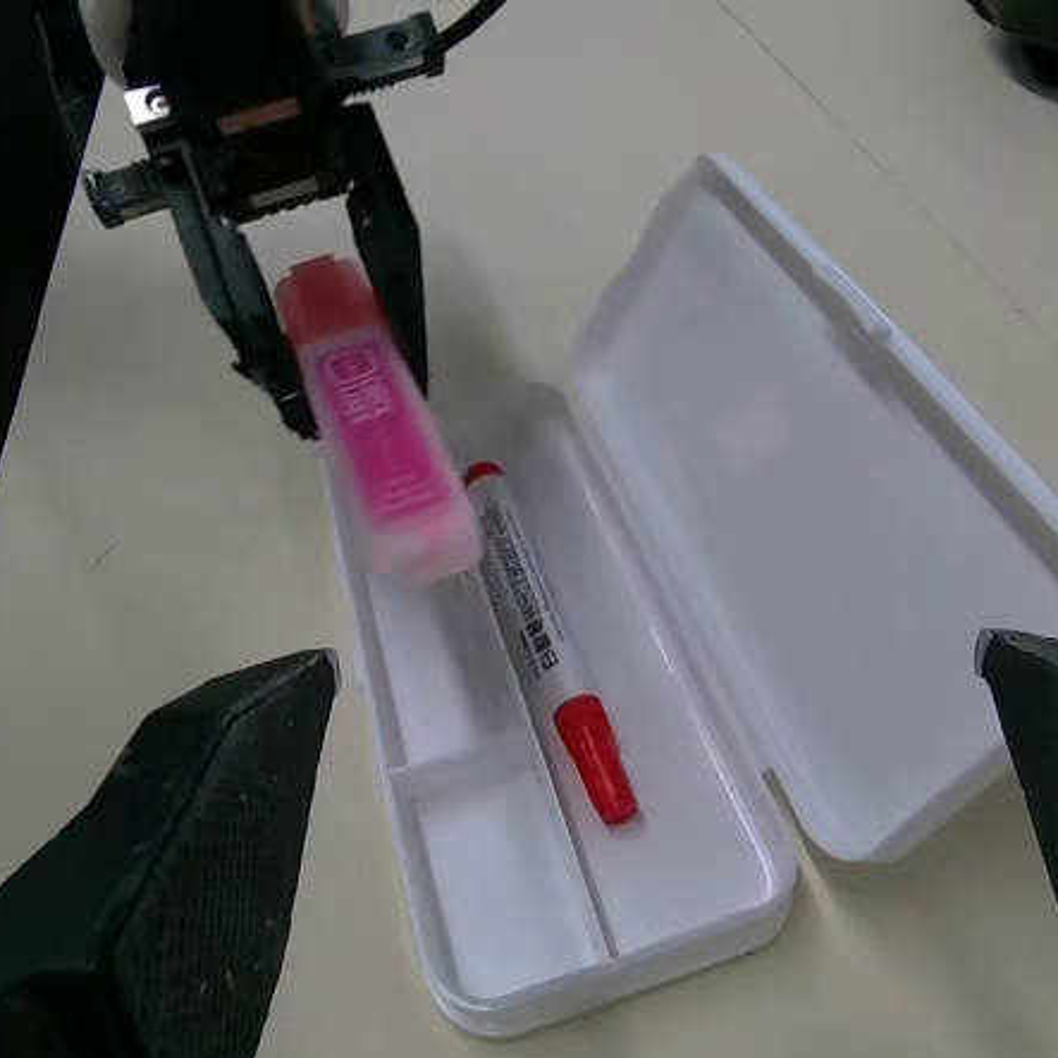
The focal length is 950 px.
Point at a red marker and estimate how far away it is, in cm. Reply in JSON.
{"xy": [548, 657], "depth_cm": 24.9}
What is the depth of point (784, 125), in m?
0.459
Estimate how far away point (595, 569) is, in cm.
27.8
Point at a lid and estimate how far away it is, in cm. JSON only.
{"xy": [834, 524], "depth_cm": 21.9}
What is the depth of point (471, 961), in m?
0.209
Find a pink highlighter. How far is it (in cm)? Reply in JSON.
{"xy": [378, 431], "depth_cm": 21.4}
